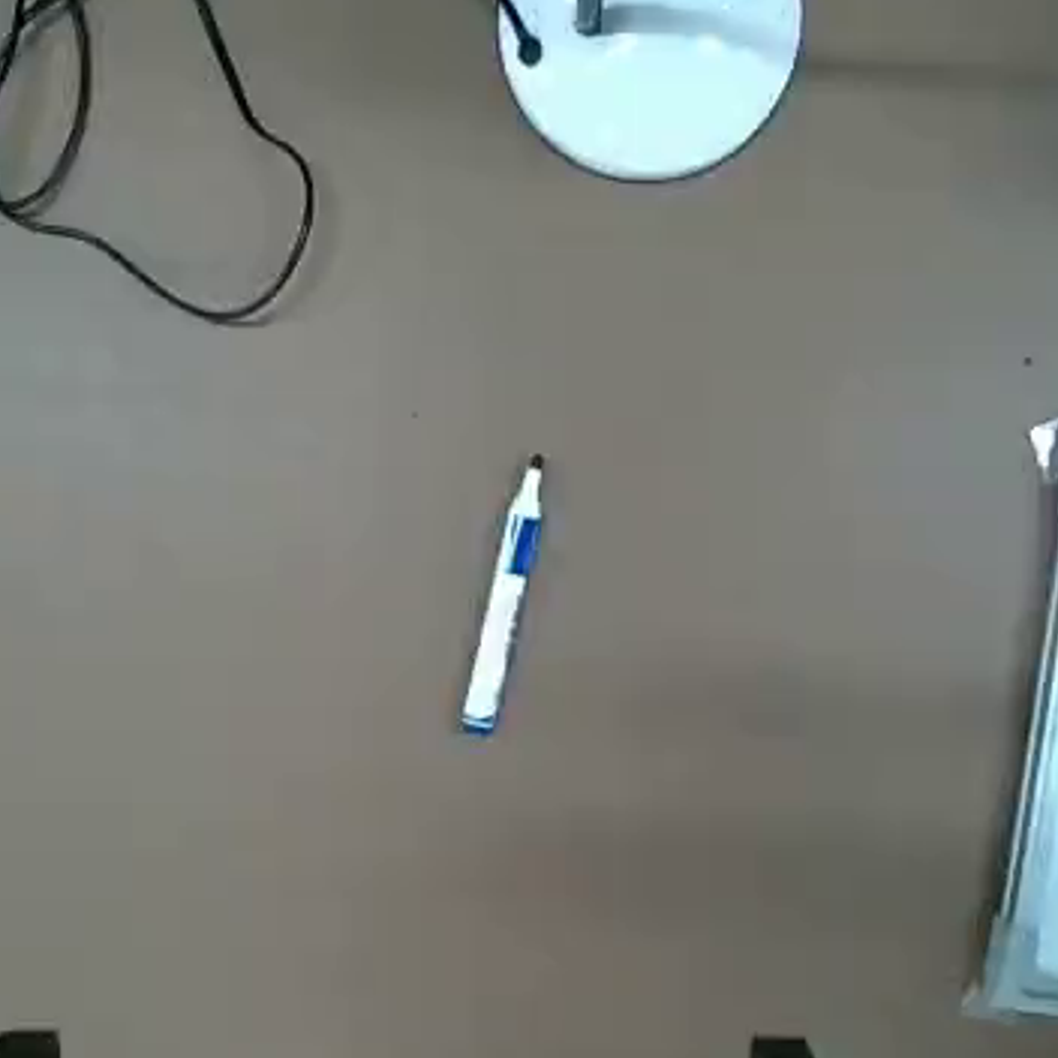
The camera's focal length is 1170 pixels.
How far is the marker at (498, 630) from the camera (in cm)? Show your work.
True size: about 13.7 cm
Endpoints: (476, 733), (538, 454)
Apparent size = sqrt((538 - 476)^2 + (733 - 454)^2) = 286 px
Distance = focal length * true size / apparent size = 1170 * 13.7 / 286 = 56.0 cm
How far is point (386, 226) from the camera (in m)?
0.547
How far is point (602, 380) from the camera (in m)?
0.557
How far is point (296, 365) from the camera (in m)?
0.554
